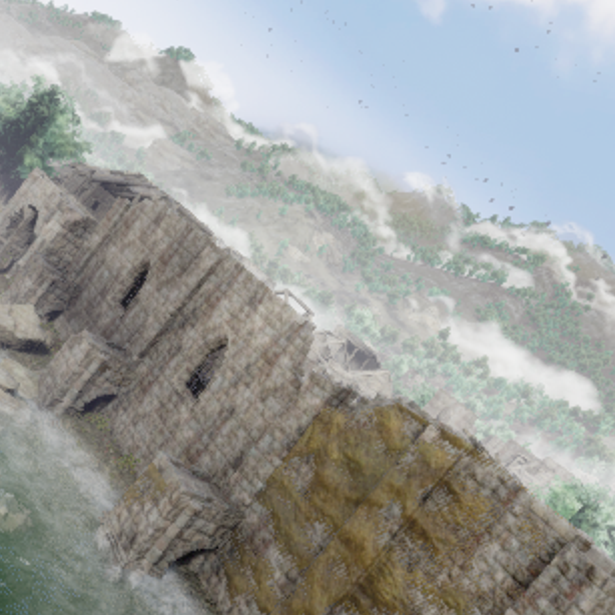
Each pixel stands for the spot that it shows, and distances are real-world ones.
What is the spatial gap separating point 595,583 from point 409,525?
495cm

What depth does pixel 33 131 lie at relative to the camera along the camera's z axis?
188 ft

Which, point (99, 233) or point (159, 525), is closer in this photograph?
point (159, 525)

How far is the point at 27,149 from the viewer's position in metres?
57.8

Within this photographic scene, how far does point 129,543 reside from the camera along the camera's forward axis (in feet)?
68.0

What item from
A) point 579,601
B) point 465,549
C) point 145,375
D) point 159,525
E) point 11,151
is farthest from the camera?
point 11,151

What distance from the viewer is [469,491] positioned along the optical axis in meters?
19.5

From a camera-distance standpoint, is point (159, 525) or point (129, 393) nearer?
point (159, 525)

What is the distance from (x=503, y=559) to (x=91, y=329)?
23.3m

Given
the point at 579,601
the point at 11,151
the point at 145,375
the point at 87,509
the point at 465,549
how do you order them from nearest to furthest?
the point at 579,601 < the point at 465,549 < the point at 87,509 < the point at 145,375 < the point at 11,151

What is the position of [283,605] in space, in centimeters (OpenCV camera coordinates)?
(-89, 937, 2028)

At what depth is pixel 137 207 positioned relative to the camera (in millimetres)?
36035

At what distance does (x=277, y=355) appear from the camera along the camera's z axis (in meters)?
25.5

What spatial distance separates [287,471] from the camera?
22.8m

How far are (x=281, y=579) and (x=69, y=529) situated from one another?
290 inches

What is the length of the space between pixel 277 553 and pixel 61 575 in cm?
705

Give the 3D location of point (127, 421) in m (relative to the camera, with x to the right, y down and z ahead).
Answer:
(-8.35, 5.23, 28.41)

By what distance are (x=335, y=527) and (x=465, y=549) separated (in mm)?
4072

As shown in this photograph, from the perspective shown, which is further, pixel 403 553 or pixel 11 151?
pixel 11 151

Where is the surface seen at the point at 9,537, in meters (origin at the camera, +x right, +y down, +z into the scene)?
(-9.37, 7.21, 18.89)

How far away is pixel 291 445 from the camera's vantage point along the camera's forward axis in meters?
23.0

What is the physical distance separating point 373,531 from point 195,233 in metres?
17.8

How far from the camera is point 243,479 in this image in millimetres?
23444
